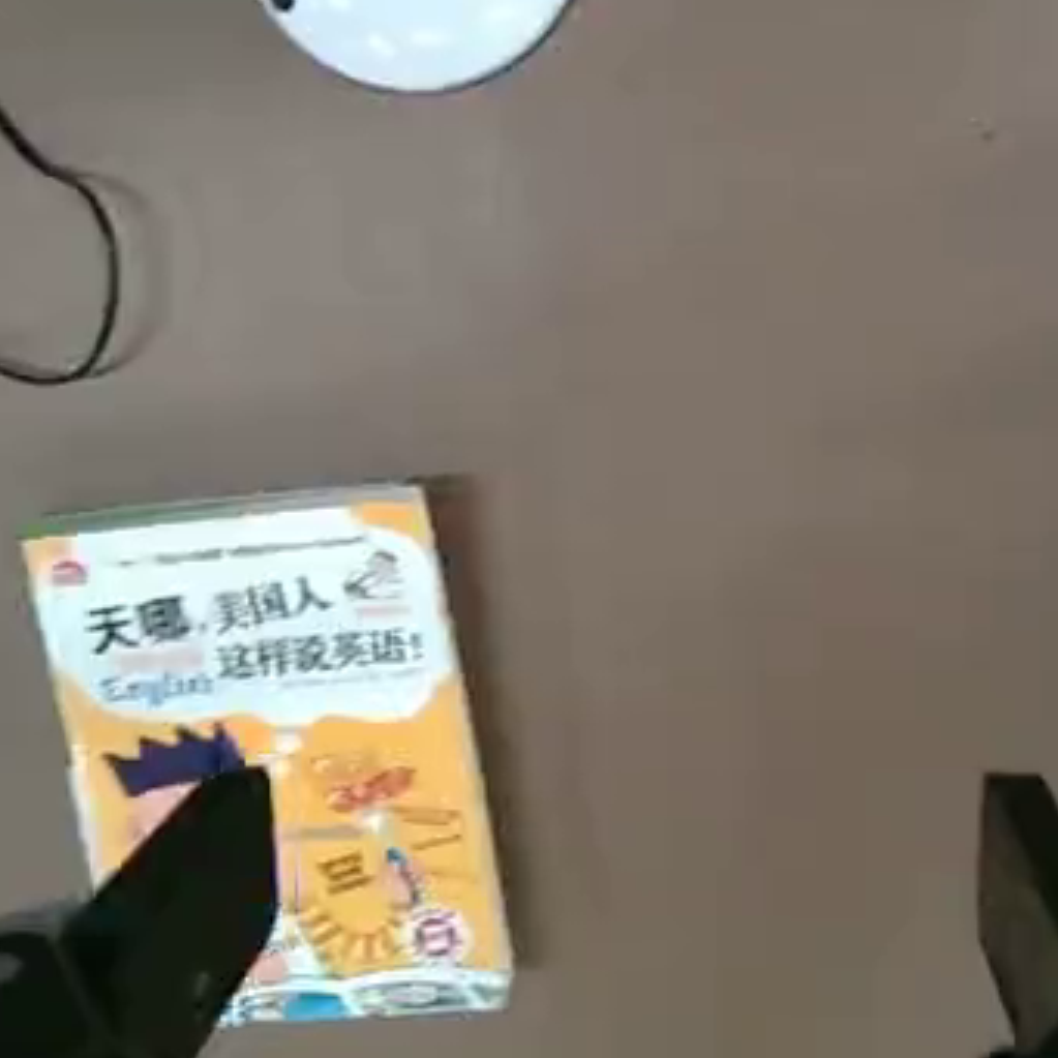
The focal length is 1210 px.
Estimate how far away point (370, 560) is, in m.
0.497
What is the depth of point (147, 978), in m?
0.110
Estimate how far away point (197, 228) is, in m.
0.506
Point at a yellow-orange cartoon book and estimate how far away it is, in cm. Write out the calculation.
Location: (268, 631)
Edges: (75, 800), (469, 729)
Apparent size = √((469 − 75)² + (800 − 729)²) = 400 px
True size ≈ 18.1 cm
Distance from the camera = focal length × true size ÷ apparent size = 1210 × 18.1 ÷ 400 = 54.8 cm
